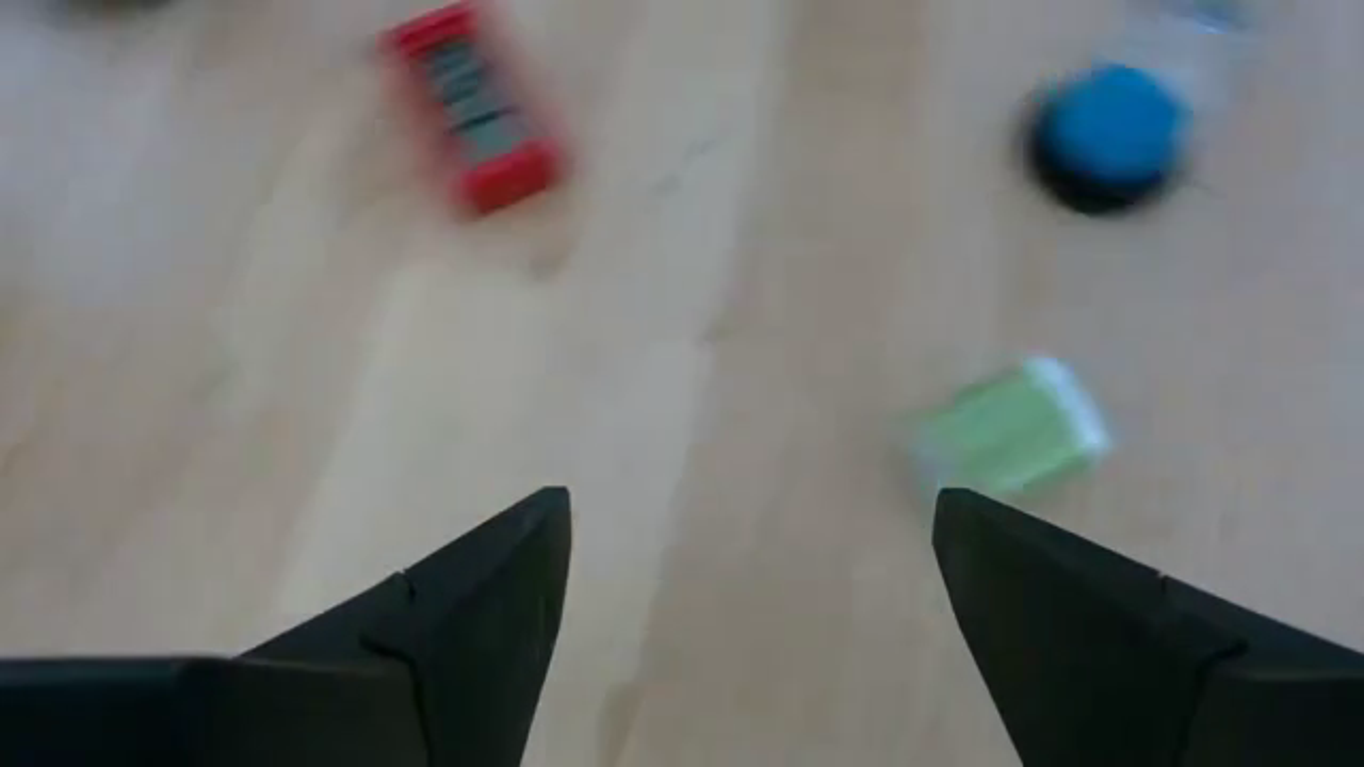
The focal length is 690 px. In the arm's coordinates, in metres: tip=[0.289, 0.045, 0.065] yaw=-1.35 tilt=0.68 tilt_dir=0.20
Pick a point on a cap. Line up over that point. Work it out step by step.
Cap: at (1109, 139)
Spot straight below the gripper: (723, 556)
Gap right in the image ≈ 0.108 m
Gap up in the image ≈ 0.111 m
Image right, in the arm's axes = (cos(yaw), sin(yaw)) = (cos(-1.35), sin(-1.35)) = (0.219, -0.976)
Image up, in the arm's axes = (-sin(yaw), cos(yaw)) = (0.976, 0.219)
Move = gap right × image right + gap up × image up = 0.108 × (0.219, -0.976) + 0.111 × (0.976, 0.219) = (0.132, -0.081) m
New position = tip + move = (0.289, 0.045) + (0.132, -0.081) = (0.421, -0.036) m
Length of the move = √(0.132² + (-0.081)²) = 0.155 m
Lined up to begin with (within 0.02 m)? 0.155 ≥ 0.02, so no
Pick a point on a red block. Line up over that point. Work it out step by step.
Red block: at (472, 139)
Spot straight below the gripper: (723, 556)
Gap right in the image ≈ -0.072 m
Gap up in the image ≈ 0.114 m
Image right, in the arm's axes = (cos(yaw), sin(yaw)) = (cos(-1.35), sin(-1.35)) = (0.219, -0.976)
Image up, in the arm's axes = (-sin(yaw), cos(yaw)) = (0.976, 0.219)
Move = gap right × image right + gap up × image up = -0.072 × (0.219, -0.976) + 0.114 × (0.976, 0.219) = (0.095, 0.095) m
New position = tip + move = (0.289, 0.045) + (0.095, 0.095) = (0.384, 0.140) m
Length of the move = √(0.095² + 0.095²) = 0.134 m
Lined up to begin with (within 0.02 m)? 0.134 ≥ 0.02, so no
